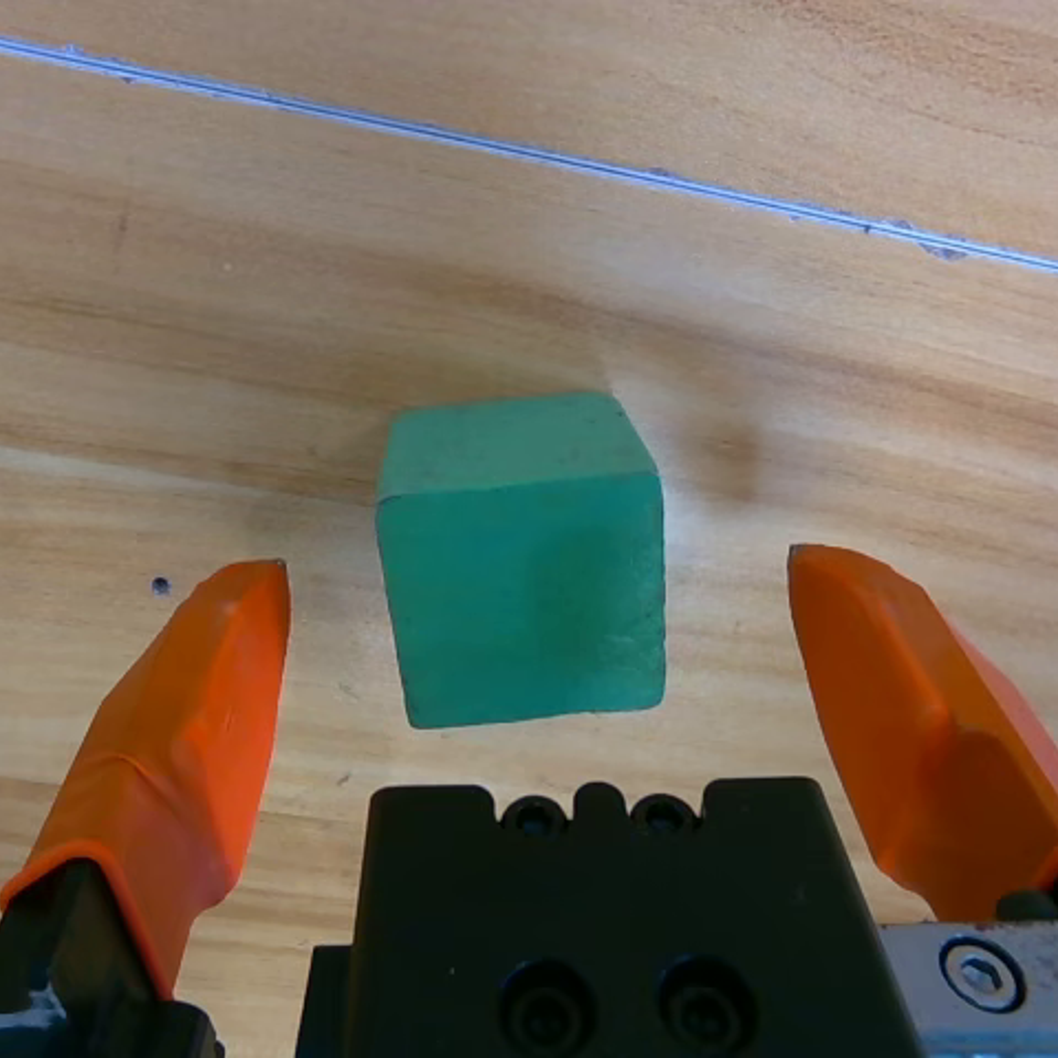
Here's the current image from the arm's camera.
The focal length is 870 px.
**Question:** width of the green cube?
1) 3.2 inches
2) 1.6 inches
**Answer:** 2)

